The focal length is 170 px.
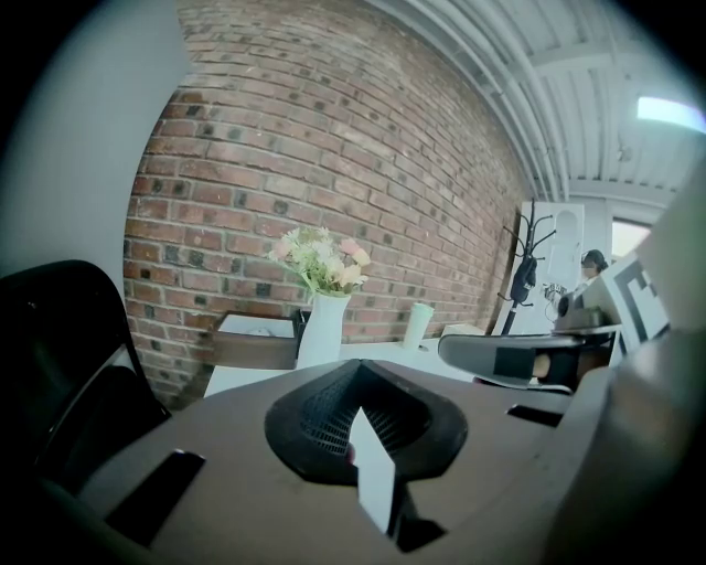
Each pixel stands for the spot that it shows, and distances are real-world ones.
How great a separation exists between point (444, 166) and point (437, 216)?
246 millimetres

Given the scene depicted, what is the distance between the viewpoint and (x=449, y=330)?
0.780 meters

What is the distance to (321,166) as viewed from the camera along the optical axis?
41.6 centimetres

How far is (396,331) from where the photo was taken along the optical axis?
698mm

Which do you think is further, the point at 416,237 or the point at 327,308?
the point at 416,237

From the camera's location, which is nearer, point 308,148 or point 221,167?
point 221,167

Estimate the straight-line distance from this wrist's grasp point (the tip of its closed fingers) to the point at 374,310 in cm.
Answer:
51.3

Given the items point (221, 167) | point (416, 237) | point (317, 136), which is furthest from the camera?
point (416, 237)

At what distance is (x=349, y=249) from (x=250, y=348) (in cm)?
31.3

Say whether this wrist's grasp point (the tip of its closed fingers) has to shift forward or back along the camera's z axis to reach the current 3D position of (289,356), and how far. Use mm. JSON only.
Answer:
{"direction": "forward", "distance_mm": 265}

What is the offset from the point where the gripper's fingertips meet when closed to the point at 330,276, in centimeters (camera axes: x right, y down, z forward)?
(-5.0, -6.1, 16.5)

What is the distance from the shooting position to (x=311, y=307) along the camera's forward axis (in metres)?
0.507

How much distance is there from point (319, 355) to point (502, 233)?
4.789ft

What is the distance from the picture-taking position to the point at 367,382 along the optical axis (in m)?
0.095

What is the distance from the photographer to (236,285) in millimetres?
397

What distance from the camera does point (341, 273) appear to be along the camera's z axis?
28.4 centimetres

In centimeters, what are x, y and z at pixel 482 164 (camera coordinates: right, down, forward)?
(76.5, -69.9, 73.4)

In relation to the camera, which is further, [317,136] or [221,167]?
[317,136]

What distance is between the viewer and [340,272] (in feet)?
0.929

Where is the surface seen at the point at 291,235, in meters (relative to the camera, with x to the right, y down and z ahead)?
(-0.098, -0.070, 0.241)

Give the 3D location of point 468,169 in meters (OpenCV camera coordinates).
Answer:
(0.594, -0.589, 0.681)

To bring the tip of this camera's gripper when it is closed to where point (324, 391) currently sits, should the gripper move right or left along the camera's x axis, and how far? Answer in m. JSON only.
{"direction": "left", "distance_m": 0.023}

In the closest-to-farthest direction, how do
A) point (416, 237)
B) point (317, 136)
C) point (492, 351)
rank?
point (492, 351)
point (317, 136)
point (416, 237)

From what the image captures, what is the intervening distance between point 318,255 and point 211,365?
1.746ft

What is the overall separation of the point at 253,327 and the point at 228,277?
0.155 meters

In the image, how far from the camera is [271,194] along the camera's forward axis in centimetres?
38.3

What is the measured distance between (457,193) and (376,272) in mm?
580
